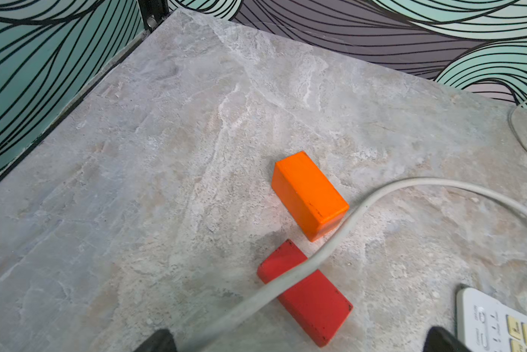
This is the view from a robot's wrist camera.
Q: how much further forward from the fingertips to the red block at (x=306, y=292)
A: 5.7 centimetres.
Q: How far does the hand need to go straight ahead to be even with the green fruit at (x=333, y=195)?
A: Not found.
